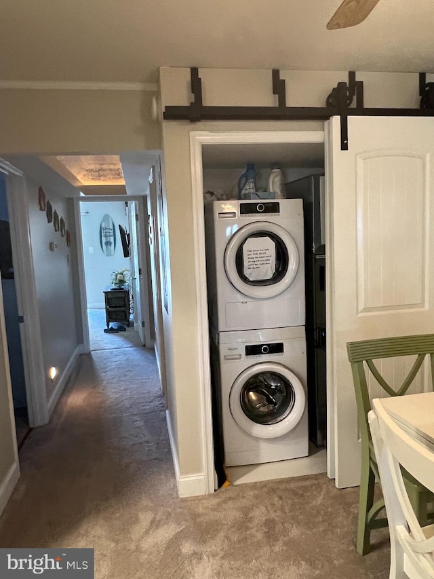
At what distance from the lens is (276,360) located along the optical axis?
258 cm

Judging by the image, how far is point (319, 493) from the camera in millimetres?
2334

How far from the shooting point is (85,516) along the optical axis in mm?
2189

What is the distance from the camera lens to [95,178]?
15.6 ft

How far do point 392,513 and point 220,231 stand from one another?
1.59m

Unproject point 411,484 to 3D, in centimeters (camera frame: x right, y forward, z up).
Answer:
(65, 142, -65)

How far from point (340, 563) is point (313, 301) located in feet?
4.61

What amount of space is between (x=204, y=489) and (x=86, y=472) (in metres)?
0.78

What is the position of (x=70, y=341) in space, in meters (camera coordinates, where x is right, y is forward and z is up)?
(-1.66, 4.82, -0.59)

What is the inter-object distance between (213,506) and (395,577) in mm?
1081

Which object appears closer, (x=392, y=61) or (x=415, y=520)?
(x=415, y=520)

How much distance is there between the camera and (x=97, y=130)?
2.36 meters

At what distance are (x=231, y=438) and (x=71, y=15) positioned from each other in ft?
7.48

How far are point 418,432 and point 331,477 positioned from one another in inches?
49.3

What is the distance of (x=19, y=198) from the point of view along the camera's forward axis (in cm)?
312

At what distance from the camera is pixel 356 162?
220 centimetres

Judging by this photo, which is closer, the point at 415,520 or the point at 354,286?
the point at 415,520

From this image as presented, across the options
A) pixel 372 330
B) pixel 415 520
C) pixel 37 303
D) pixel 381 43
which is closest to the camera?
pixel 415 520

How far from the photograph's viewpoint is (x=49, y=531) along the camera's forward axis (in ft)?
6.80

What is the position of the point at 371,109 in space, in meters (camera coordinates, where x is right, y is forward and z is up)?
(0.83, 2.29, 0.97)

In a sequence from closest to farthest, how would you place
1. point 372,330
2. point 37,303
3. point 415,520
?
point 415,520
point 372,330
point 37,303

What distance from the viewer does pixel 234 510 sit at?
221 cm

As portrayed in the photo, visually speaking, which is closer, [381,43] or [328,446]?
[381,43]
